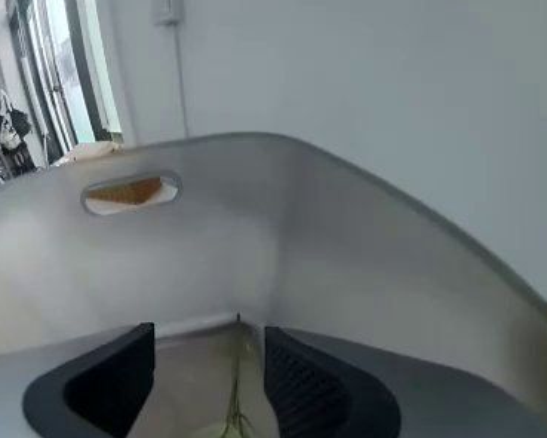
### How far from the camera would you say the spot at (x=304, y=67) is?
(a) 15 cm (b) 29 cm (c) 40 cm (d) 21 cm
c

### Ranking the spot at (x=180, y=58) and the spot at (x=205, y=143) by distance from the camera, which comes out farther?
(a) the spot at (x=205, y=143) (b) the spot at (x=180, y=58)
b

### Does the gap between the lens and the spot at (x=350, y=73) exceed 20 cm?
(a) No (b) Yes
b

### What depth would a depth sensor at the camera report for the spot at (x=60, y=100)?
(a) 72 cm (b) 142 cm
b

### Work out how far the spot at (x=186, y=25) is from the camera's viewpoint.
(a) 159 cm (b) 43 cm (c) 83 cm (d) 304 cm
b

